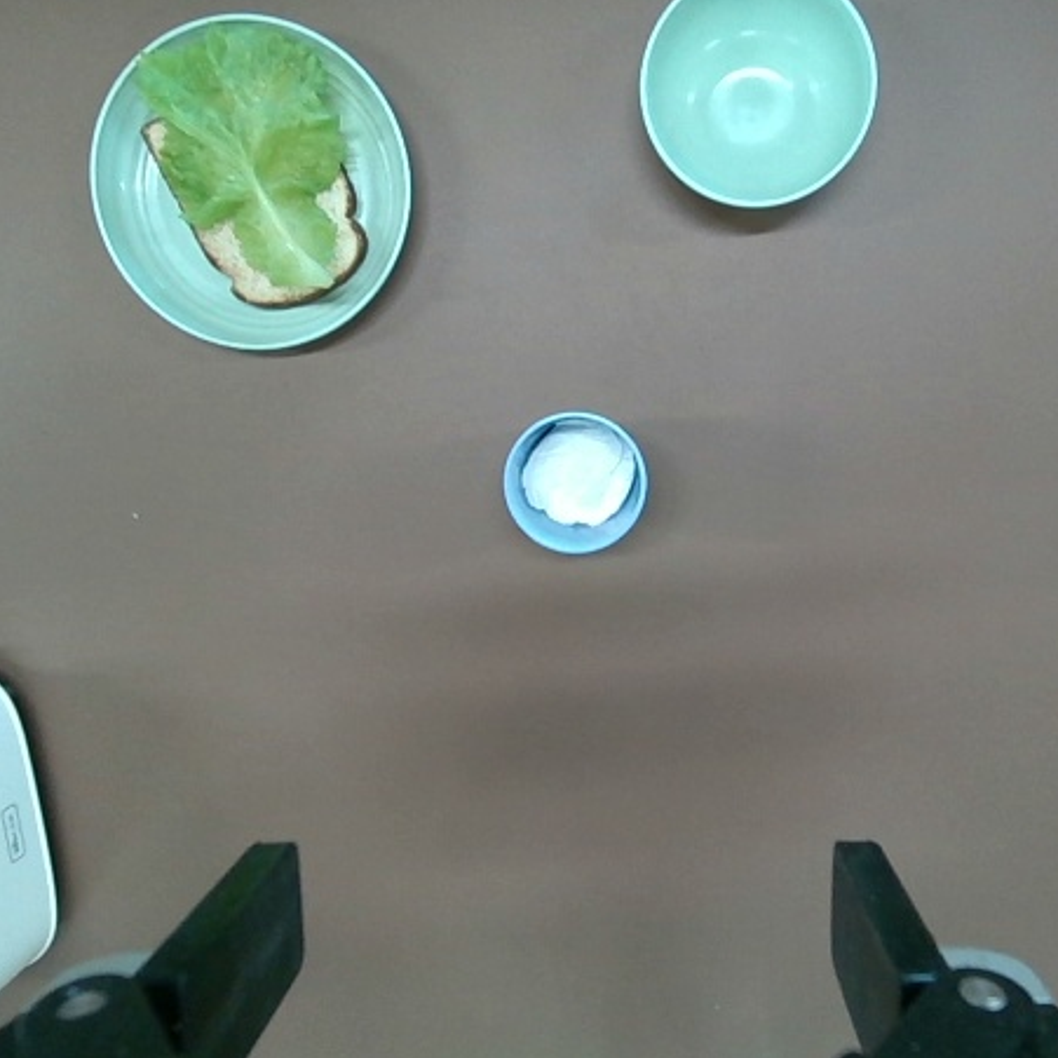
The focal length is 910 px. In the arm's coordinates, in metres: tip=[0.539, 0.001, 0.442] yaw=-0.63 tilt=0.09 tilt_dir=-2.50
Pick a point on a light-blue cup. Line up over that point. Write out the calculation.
Light-blue cup: pixel (564, 538)
Where the gripper would land: (627, 507)
Offset right in the picture ~ -0.039 m
Offset up in the picture ~ -0.019 m
Picture right, in the arm's axes = (cos(yaw), sin(yaw)) = (cos(-0.63), sin(-0.63)) = (0.808, -0.589)
Picture up, in the arm's axes = (-sin(yaw), cos(yaw)) = (0.589, 0.808)
Move = offset right * picture right + offset up * picture up = -0.039 * (0.808, -0.589) + (-0.019) * (0.589, 0.808) = (-0.043, 0.008) m
New position = tip + move = (0.539, 0.001) + (-0.043, 0.008) = (0.496, 0.009) m
Length of the move = sqrt((-0.043)**2 + 0.008**2) = 0.044 m
Lined up already (within 0.02 m)? 0.044 >= 0.02, so no
